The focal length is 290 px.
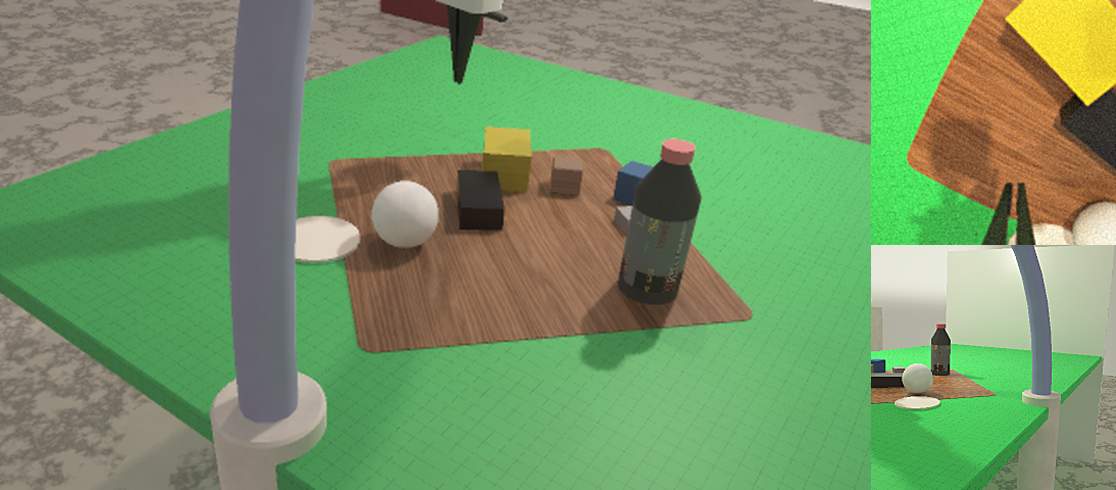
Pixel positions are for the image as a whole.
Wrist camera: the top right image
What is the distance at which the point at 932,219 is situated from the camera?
36.6 cm

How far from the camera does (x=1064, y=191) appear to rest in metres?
0.31

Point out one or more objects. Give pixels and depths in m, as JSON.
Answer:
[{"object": "ball", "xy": [1105, 233], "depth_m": 0.251}, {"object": "coaster", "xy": [1050, 244], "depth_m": 0.350}]

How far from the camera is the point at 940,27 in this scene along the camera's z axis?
0.24 meters

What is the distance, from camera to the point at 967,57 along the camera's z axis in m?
0.25

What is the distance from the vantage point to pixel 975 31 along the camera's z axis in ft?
0.77

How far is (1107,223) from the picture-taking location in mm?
255

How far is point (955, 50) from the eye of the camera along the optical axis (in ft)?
0.81

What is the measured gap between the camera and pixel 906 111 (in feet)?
0.94
